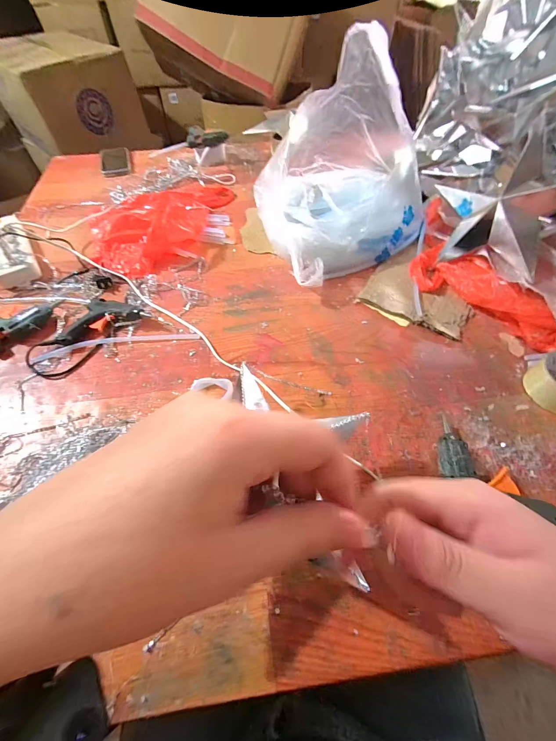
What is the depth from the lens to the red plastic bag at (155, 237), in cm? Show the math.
Opposite edges: (93, 258), (234, 197)
True span parallel to the image plane ≈ 33.6 cm
Apparent span = √((234 - 93)² + (258 - 197)²) = 154 px
Focal length ≈ 300 px
Distance = focal length × true span / apparent span = 300 × 33.6 / 154 = 65.5 cm
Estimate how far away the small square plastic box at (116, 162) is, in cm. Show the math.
Opposite edges: (100, 162), (131, 162)
True span parallel to the image plane ≈ 8.9 cm
Apparent span = 131 - 100 = 31 px
Distance = focal length × true span / apparent span = 300 × 8.9 / 31 = 86.1 cm
